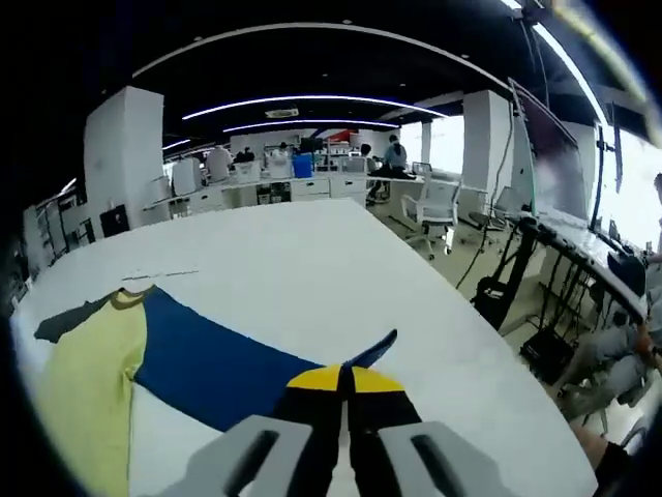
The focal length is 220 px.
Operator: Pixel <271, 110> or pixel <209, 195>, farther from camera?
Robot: Pixel <271, 110>.
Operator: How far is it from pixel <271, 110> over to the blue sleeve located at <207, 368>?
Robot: 6.59 metres.
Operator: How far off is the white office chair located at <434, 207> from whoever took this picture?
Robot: 2.12 metres.
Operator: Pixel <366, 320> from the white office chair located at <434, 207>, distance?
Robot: 2.19 metres.
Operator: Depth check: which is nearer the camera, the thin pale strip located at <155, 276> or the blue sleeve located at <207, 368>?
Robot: The blue sleeve.
